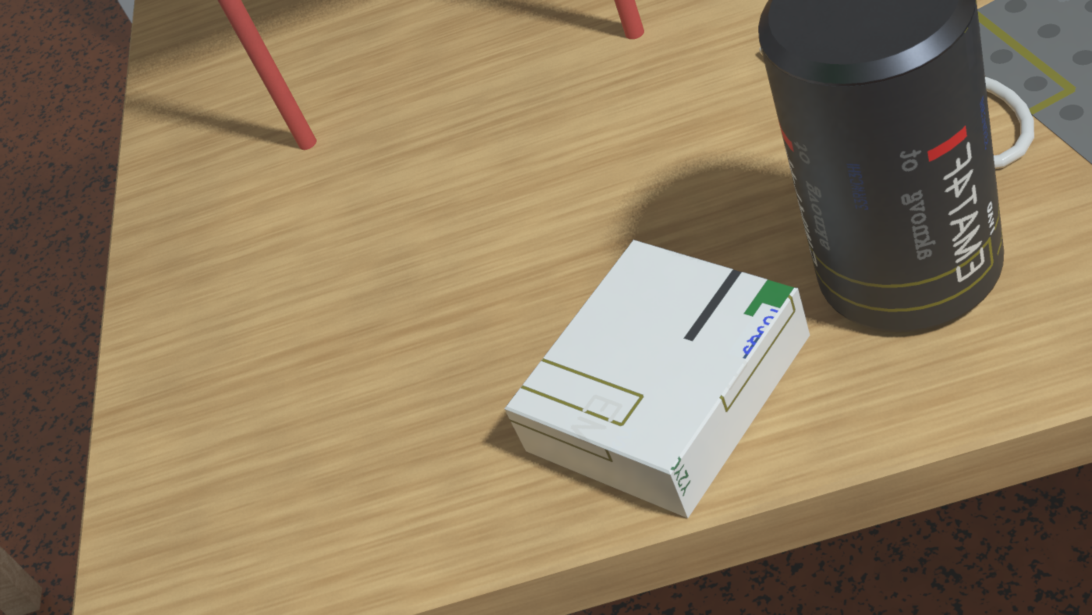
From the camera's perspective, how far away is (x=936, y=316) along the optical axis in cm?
51.6

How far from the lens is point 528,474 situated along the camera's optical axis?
534 mm

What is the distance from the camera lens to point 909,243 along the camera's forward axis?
0.490 metres

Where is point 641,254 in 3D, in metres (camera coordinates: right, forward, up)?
(0.035, 0.552, 0.020)

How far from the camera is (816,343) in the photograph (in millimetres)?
535

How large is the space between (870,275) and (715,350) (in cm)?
5.8

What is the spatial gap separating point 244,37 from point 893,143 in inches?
12.35

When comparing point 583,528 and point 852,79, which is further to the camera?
point 583,528

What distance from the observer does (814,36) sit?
455 mm

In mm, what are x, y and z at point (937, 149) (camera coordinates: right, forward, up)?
(121, 464, 49)

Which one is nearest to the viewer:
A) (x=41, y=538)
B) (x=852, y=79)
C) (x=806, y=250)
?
(x=852, y=79)

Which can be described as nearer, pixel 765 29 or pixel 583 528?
pixel 765 29

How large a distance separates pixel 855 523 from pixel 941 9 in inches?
6.82

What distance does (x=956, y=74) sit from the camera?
0.450 m

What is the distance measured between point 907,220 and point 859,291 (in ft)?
0.134

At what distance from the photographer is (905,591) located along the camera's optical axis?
1503 millimetres

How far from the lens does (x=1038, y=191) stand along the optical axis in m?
0.552
